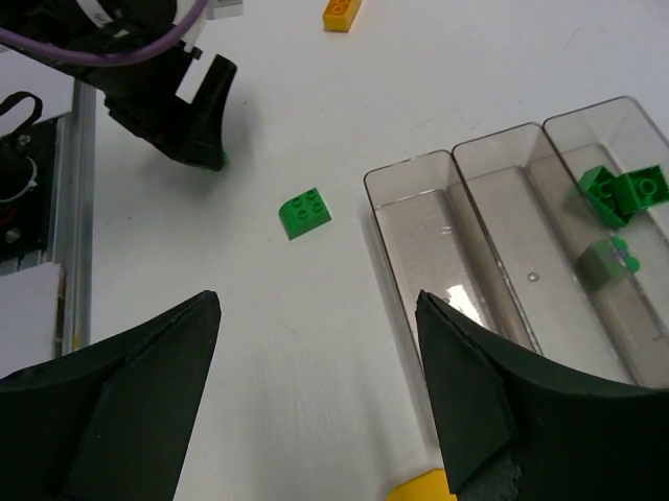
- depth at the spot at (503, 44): 0.46 m
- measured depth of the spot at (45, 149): 0.53 m
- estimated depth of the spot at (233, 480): 0.33 m
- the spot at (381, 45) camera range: 0.50 m
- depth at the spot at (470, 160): 0.37 m
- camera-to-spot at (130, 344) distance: 0.09 m
